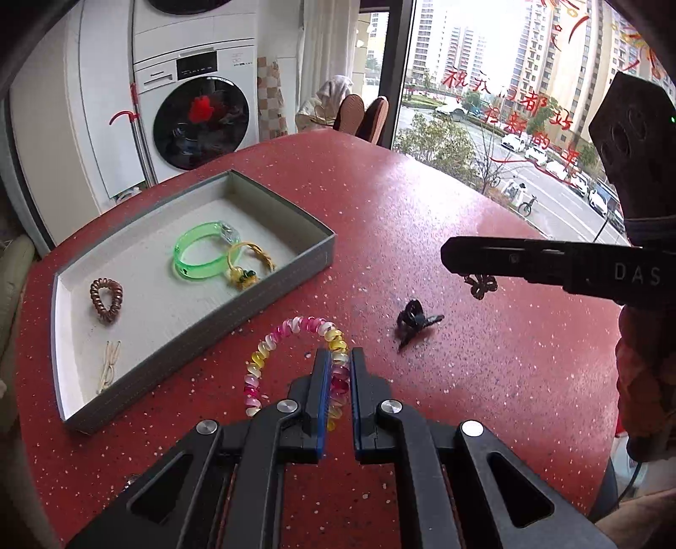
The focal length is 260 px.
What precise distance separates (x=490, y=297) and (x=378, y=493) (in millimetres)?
166

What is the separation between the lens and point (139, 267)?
0.600ft

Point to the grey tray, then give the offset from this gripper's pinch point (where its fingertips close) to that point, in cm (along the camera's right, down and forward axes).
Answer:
(278, 291), offset (-3.9, -3.3, 3.0)

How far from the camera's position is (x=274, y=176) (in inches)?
11.86

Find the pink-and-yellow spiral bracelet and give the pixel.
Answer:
(270, 348)

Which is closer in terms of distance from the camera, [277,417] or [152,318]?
[277,417]

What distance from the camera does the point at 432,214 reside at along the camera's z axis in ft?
0.864

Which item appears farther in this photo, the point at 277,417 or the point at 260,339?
the point at 260,339

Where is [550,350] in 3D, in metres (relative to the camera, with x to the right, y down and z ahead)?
(0.169, 0.050, 0.156)

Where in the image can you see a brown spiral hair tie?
[105, 297]

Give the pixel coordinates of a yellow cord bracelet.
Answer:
(249, 263)

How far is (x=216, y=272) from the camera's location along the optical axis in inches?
7.23

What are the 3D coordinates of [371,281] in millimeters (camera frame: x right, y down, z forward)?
(23, -5, 192)

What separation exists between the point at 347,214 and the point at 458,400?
0.627 feet

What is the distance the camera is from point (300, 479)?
0.337 feet

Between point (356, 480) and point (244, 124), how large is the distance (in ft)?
4.602

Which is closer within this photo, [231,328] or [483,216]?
[231,328]

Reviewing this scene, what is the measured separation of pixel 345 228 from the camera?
0.232 meters

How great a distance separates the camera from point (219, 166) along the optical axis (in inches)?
12.99

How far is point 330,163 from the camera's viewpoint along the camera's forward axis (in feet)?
1.099

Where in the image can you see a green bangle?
[198,253]

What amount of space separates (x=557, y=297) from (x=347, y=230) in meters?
0.222
